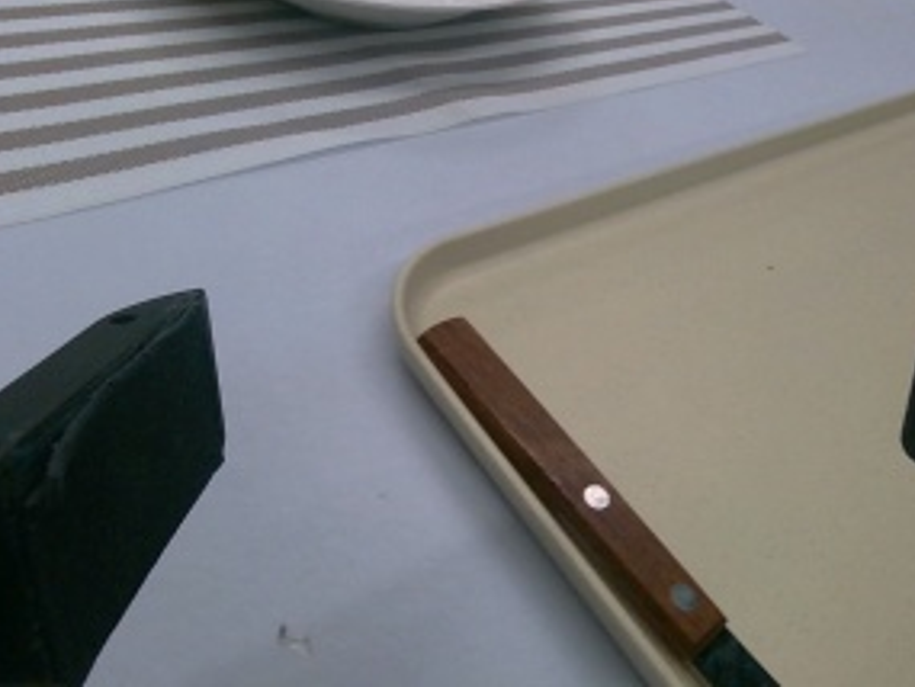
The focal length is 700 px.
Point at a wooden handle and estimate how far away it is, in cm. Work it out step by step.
Pixel: (627, 553)
Edge pixels: (433, 329), (704, 642)
Size in pixels = sqrt((704 - 433)^2 + (642 - 329)^2) = 414 px
Real size ≈ 9.5 cm
Distance = focal length * real size / size in pixels = 700 * 9.5 / 414 = 16.1 cm
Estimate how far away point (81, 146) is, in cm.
23.2
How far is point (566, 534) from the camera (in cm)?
15.9
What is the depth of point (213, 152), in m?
0.24
